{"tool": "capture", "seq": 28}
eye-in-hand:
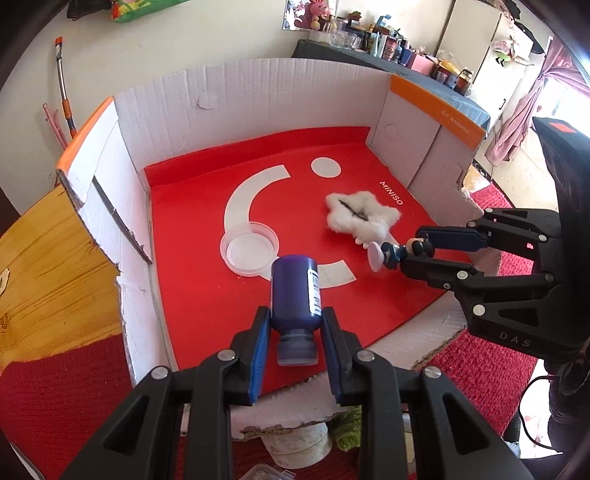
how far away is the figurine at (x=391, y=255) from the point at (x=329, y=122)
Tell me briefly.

Just about 164 millimeters.

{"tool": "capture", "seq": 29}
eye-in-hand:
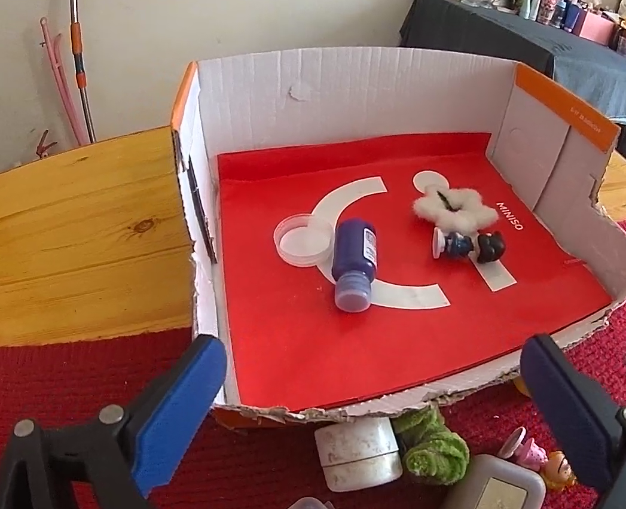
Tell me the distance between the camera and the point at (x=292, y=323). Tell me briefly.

It's about 211 millimeters away.

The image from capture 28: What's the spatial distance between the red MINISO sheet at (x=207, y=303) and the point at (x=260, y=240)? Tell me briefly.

About 60 millimeters, straight-line.

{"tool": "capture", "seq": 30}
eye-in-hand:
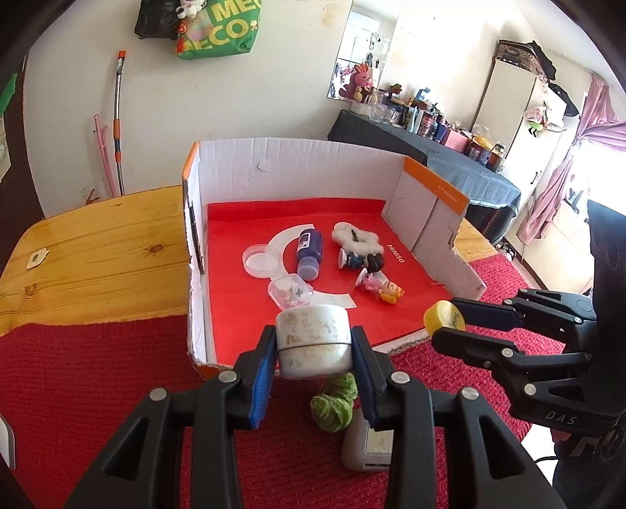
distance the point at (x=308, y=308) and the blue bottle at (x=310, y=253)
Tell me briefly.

I'd say 141 millimeters.

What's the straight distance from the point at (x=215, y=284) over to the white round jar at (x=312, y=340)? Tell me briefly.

Approximately 154 millimeters.

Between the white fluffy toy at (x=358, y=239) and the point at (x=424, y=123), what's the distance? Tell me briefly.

Roughly 1237 millimeters.

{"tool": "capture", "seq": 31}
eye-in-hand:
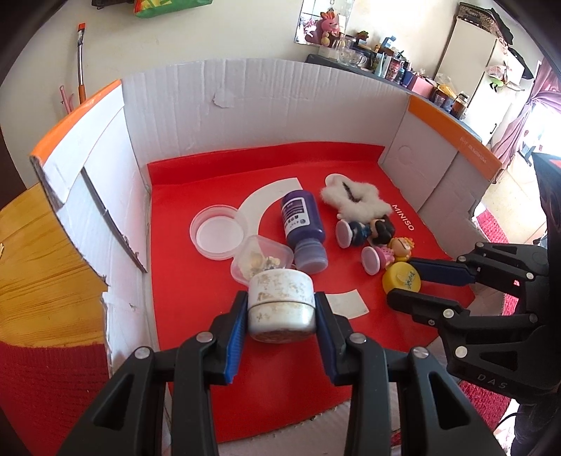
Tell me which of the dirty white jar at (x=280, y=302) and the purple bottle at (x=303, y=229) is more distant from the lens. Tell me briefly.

The purple bottle is more distant.

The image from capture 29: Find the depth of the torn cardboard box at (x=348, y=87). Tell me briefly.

Close to 264 millimeters.

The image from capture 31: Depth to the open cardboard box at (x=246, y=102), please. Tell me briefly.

Roughly 143 millimeters from the viewpoint.

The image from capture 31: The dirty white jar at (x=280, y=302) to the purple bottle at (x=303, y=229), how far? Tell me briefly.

~55 millimeters

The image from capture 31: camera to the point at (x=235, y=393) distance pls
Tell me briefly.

93 millimeters.

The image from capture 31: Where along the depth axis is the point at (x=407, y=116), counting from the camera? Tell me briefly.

Looks like 180 millimeters.

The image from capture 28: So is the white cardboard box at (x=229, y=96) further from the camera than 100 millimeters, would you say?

Yes.

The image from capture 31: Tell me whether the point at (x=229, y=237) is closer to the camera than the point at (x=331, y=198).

Yes.

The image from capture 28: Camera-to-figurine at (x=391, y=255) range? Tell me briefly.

It's roughly 140 millimeters from the lens.

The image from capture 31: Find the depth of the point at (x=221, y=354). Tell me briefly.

Depth: 71 millimeters.

